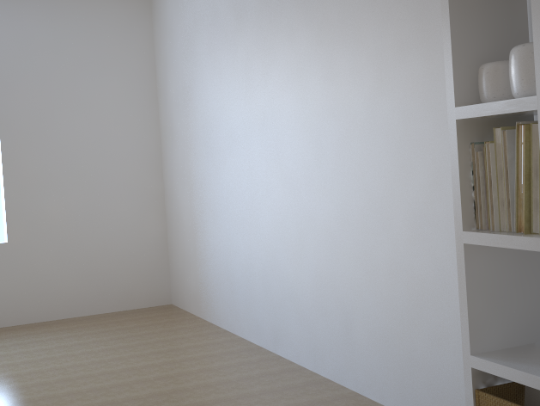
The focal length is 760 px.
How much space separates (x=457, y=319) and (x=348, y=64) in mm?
1351

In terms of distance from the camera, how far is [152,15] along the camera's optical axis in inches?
261

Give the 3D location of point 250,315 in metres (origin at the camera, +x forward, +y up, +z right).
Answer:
(5.17, -0.76, -0.14)

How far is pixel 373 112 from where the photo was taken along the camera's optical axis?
361cm

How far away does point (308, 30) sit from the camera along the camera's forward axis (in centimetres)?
411

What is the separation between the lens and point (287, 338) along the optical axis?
4.68m

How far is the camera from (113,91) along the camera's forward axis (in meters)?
6.52

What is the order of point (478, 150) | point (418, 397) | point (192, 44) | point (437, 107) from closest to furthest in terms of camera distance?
point (478, 150) < point (437, 107) < point (418, 397) < point (192, 44)

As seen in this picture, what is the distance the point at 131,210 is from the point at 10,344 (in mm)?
1614

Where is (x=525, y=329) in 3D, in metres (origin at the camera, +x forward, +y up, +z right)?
(2.68, -0.43, 0.87)

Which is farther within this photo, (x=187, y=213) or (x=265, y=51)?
(x=187, y=213)

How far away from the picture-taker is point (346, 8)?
3.74 metres

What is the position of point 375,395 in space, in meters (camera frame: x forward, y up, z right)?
(3.81, -0.94, 0.52)

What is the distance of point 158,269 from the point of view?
22.1ft

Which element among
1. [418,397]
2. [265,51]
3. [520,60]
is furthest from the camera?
[265,51]

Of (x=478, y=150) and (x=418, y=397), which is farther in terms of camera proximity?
(x=418, y=397)

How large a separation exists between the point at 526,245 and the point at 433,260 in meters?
1.00

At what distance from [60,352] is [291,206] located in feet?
6.55

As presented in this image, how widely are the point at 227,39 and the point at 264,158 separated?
0.96 metres

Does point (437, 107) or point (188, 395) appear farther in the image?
point (188, 395)

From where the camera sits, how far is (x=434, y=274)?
3.30 m

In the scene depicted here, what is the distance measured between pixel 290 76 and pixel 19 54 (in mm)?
2901

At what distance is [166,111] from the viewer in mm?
6475
